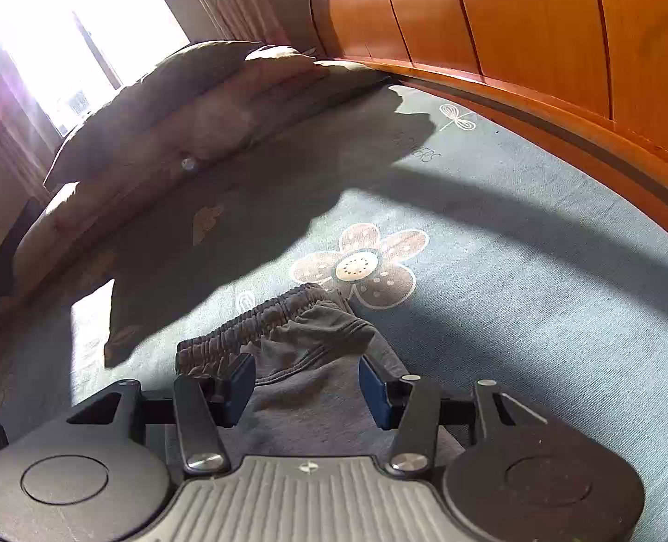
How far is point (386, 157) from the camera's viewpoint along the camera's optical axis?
50.5cm

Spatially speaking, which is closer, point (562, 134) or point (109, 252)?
point (562, 134)

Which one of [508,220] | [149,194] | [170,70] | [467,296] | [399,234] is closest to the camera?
[467,296]

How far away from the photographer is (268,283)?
15.93 inches

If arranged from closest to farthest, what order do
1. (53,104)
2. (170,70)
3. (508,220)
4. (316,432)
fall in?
(316,432) < (508,220) < (170,70) < (53,104)

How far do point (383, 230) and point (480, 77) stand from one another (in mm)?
317

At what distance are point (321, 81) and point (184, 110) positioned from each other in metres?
0.383

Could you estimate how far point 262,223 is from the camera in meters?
0.518

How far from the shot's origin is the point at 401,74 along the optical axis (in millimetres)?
694

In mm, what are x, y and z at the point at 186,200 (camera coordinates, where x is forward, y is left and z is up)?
(763, 351, 171)

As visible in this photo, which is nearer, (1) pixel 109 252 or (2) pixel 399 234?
(2) pixel 399 234

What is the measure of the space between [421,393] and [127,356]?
1.527ft

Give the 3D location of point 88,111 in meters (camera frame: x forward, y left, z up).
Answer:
(1.968, 1.887, 1.284)

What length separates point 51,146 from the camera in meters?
1.920

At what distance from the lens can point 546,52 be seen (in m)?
0.287

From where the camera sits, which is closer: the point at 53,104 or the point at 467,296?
the point at 467,296

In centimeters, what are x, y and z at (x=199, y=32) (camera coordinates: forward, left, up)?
(185.6, 90.5, 169.4)

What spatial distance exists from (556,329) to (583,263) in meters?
0.076

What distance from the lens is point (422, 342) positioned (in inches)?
10.48

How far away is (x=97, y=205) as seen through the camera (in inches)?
33.18

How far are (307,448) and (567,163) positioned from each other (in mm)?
427

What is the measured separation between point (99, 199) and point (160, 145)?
0.251 m

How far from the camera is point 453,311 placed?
27.4 cm
